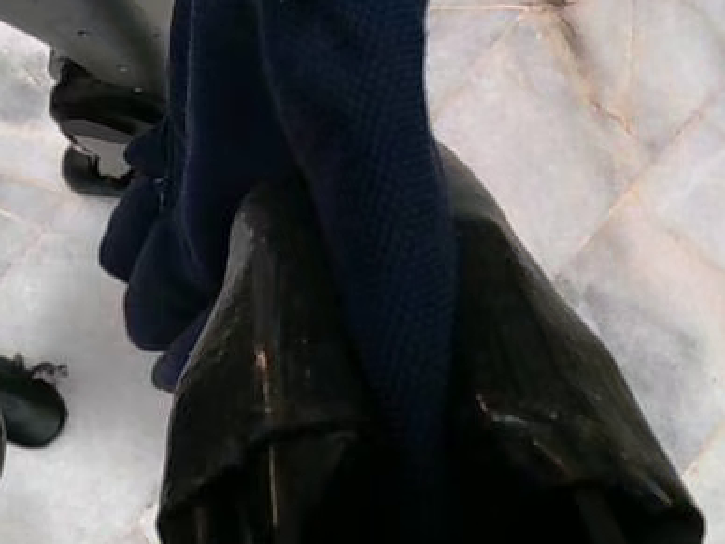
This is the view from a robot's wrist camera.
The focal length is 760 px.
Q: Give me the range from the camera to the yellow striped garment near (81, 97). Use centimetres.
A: Yellow striped garment not found
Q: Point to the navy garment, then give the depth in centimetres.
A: (326, 70), 5.9 centimetres
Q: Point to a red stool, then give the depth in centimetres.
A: Not in frame
